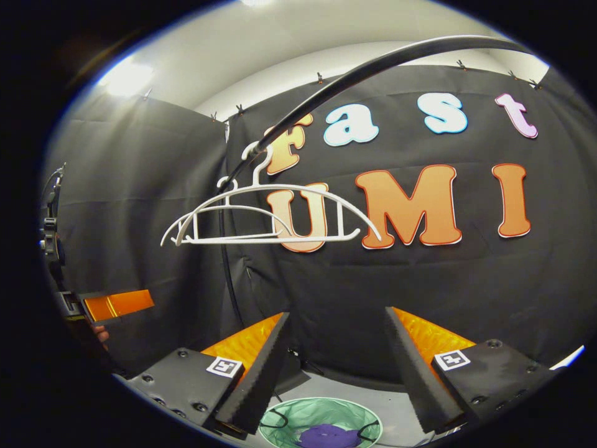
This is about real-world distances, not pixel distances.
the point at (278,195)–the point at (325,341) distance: 93.2 cm.
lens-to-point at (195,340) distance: 81.1 cm.
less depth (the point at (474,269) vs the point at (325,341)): The point at (474,269).
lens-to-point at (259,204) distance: 98.7 cm.
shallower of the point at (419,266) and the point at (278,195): The point at (419,266).
